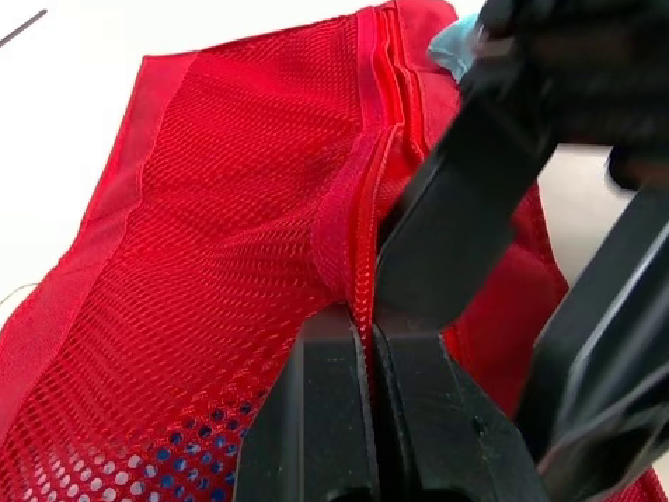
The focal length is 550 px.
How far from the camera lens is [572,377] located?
0.077 meters

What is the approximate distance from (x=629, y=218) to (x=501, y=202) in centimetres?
4.6

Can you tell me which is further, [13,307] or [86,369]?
[13,307]

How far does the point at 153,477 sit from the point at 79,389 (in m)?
0.035

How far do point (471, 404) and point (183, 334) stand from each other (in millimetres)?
79

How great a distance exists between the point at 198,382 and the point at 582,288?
0.075 metres

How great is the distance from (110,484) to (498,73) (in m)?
0.115

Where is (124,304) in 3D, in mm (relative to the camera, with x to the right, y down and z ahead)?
(-56, 14, 143)

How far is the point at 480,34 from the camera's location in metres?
0.124

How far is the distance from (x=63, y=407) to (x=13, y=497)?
0.066 ft

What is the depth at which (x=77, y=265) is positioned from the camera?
18.1 centimetres

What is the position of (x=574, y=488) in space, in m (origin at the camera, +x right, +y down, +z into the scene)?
(0.036, 0.036, 0.084)

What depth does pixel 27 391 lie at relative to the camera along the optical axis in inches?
5.19

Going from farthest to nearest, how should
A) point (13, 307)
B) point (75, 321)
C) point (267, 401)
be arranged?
point (13, 307) > point (75, 321) > point (267, 401)

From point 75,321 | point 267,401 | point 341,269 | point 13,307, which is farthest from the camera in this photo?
point 13,307

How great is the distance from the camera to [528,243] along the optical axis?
0.162 meters

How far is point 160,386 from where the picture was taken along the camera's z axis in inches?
4.52

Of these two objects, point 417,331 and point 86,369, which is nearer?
point 417,331

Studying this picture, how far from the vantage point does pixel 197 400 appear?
110mm

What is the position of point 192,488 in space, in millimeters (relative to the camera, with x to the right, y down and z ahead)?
(-25, 43, 97)

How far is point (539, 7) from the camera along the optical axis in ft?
0.344

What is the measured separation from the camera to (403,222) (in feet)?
0.376

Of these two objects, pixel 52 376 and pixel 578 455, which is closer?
pixel 578 455
